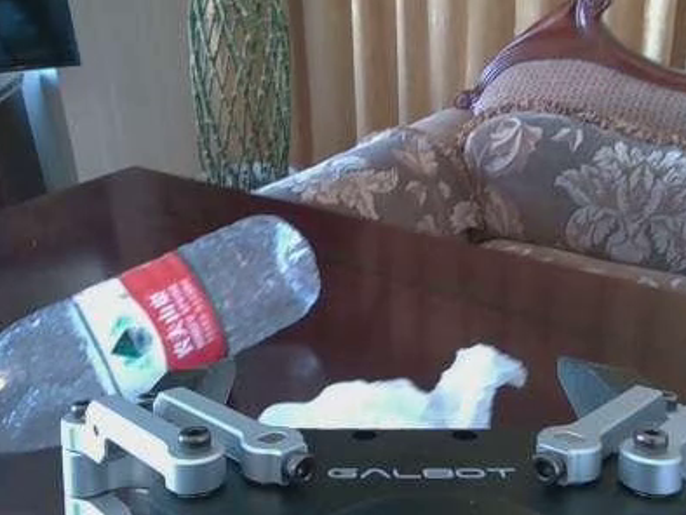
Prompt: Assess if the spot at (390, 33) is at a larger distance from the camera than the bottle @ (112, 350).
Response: Yes.

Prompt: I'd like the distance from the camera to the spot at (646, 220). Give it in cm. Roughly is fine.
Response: 126 cm.

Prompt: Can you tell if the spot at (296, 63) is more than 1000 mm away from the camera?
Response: Yes.

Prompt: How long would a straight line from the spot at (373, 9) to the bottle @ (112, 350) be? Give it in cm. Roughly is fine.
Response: 231 cm.

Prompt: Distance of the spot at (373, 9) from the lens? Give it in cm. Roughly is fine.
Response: 242 cm.

